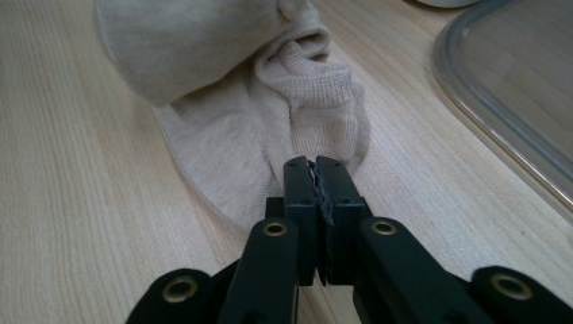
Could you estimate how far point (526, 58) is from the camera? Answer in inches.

approx. 5.3 inches

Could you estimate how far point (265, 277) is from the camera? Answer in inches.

approx. 2.0 inches

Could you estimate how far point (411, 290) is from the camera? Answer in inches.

approx. 1.9 inches

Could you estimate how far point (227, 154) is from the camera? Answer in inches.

approx. 4.1 inches

